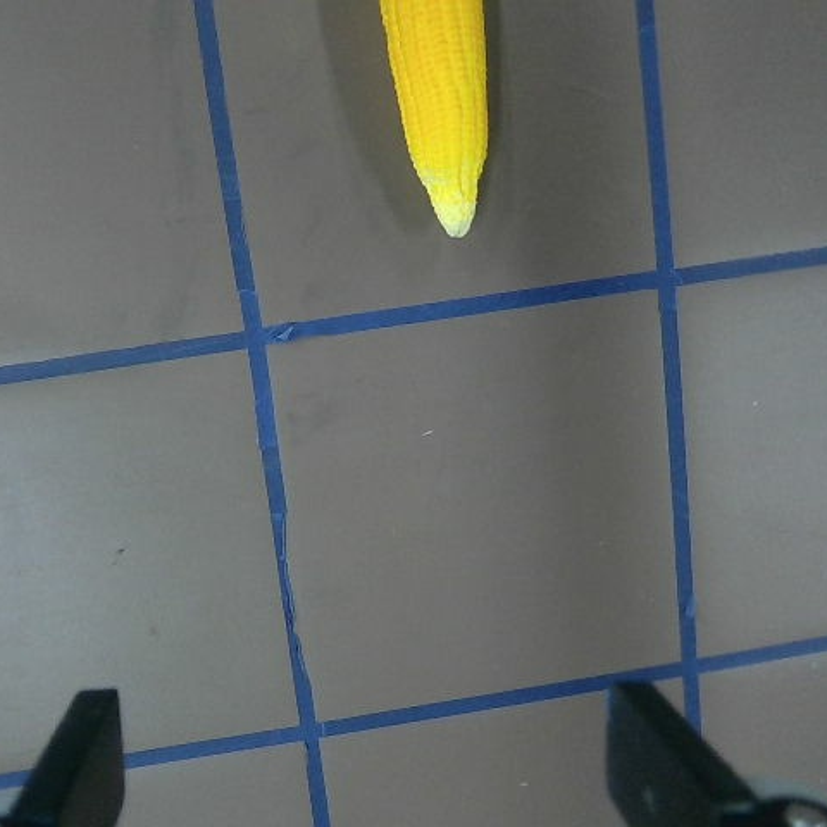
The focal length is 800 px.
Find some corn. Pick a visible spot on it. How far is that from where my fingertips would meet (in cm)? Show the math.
Where the fingertips would meet: at (359, 704), depth ≈ 16.0 cm
Corn: at (436, 35), depth ≈ 38.9 cm
Ahead = object depth - fingertip depth = 38.9 - 16.0 = 22.9 cm
Right of the fingertips ≈ 5.5 cm
Down from the fingertips ≈ -24.4 cm
Total distance = sqrt(ahead^2 + right^2 + down^2) = sqrt(22.9^2 + 5.5^2 + (-24.4)^2) = 33.9 cm
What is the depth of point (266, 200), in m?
0.438
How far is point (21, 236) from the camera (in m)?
0.433
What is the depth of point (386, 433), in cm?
46.4
